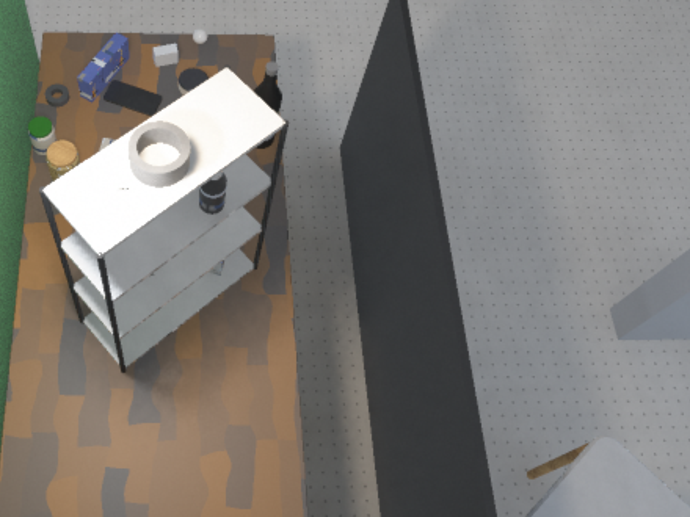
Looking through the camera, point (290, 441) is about 1.80 m away.
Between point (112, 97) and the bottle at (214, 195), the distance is 0.81 m.
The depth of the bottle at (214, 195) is 1.46 m.
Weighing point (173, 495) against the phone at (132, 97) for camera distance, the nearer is point (173, 495).
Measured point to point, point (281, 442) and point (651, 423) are 1.40 m apart.
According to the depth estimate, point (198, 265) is 1.70 m from the camera.
